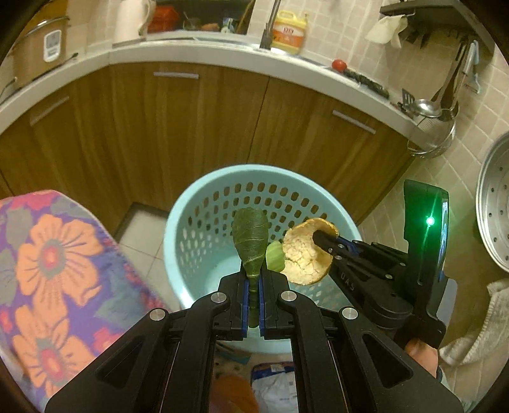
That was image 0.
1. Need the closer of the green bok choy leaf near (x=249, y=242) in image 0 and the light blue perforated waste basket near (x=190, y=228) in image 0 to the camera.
the green bok choy leaf
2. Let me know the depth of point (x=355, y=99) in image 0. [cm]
38.6 cm
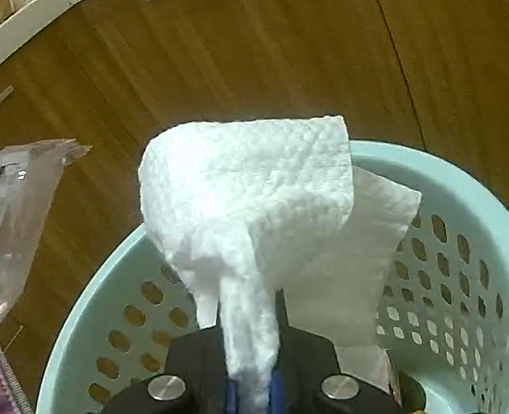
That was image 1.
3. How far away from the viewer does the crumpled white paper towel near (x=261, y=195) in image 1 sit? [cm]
12.1 cm
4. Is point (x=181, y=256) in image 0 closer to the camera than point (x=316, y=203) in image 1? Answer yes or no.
no
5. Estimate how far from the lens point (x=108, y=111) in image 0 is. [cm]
47.9 cm
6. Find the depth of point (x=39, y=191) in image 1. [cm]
16.2 cm
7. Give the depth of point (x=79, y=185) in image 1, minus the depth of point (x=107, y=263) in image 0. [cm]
65.1 cm
